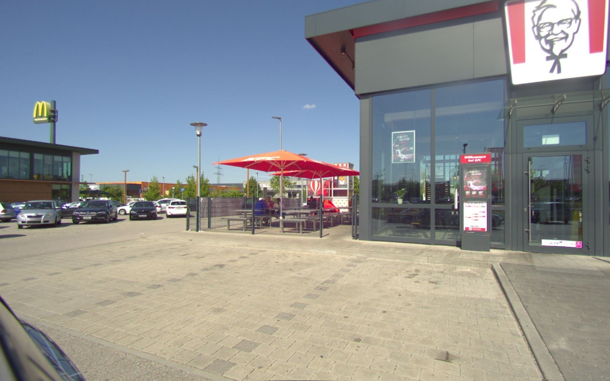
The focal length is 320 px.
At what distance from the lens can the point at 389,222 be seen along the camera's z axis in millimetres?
8657

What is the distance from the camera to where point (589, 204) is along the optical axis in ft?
22.4

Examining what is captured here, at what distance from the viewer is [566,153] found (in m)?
6.99

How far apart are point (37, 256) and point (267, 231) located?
657 cm

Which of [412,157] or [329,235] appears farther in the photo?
[329,235]

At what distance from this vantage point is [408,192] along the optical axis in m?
8.51

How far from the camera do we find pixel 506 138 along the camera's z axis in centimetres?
748

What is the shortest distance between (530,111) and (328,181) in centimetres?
1620

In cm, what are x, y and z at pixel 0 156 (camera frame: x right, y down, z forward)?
(-3987, -423, 4217)

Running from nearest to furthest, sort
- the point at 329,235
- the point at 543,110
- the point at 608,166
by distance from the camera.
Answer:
1. the point at 608,166
2. the point at 543,110
3. the point at 329,235

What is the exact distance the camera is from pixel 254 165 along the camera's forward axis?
1395cm

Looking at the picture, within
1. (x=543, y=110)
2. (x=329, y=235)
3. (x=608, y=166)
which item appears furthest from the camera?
(x=329, y=235)

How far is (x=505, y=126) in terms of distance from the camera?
7484mm

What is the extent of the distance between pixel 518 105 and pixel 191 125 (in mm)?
10428

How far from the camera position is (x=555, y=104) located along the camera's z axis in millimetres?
7065

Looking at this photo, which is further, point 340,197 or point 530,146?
point 340,197

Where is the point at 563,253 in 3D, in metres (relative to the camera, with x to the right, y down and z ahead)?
(5.75, 1.37, 6.93)

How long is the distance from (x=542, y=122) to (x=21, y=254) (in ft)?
42.6

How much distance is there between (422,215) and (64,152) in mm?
53881

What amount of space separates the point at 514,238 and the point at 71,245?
11984mm

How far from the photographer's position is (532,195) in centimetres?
713

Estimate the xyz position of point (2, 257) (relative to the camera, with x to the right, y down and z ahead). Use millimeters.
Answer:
(-7184, 1598, 7643)
